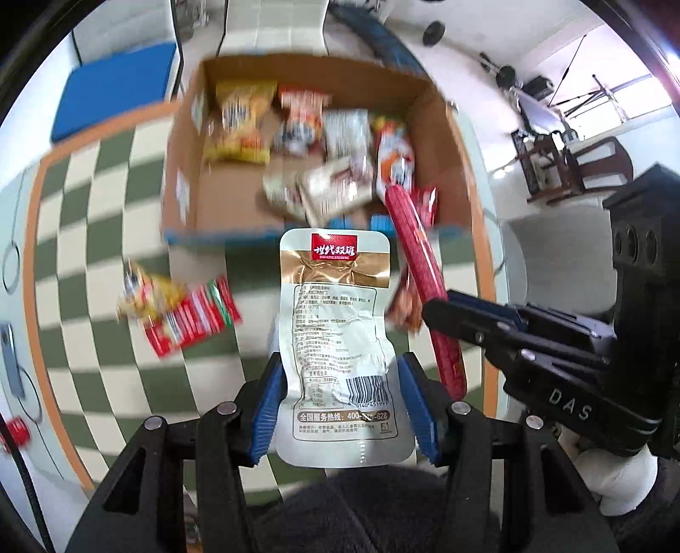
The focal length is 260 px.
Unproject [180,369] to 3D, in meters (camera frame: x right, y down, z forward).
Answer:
(-0.203, 0.102, 0.273)

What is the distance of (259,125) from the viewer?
287 millimetres

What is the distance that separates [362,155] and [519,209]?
1.718m

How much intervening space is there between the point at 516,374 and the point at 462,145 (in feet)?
1.550

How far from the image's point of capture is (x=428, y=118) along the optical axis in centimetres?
30.2

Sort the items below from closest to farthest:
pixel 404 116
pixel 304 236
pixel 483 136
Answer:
pixel 304 236
pixel 404 116
pixel 483 136

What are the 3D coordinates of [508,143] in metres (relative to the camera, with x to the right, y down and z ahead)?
(1.296, -1.128, 1.466)

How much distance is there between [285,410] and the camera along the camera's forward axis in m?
0.103

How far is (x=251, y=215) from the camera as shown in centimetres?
29.3

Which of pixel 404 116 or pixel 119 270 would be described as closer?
pixel 119 270

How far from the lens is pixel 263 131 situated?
298 millimetres

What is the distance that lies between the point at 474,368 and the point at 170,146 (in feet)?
1.763

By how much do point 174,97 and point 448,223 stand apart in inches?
18.18

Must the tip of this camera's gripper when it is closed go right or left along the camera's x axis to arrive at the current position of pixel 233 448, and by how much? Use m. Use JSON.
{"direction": "left", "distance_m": 0.032}

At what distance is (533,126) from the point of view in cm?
151.7

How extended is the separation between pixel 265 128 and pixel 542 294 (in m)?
1.017

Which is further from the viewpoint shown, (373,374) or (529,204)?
(529,204)

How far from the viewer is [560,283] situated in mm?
693

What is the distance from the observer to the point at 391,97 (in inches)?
12.34

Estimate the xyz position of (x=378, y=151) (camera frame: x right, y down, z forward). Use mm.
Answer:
(49, -180, 304)

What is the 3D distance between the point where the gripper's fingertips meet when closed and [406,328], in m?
0.241

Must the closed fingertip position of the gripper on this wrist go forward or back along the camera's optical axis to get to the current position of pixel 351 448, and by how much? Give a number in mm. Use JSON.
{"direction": "back", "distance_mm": 36}

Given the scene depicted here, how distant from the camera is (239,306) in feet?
0.978

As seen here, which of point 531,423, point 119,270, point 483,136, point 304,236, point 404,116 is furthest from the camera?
point 483,136

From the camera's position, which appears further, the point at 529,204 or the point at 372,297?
the point at 529,204

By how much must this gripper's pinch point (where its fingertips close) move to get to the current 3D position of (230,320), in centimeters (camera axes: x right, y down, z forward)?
(-13.1, 0.3, 15.8)

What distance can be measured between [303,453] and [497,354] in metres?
0.107
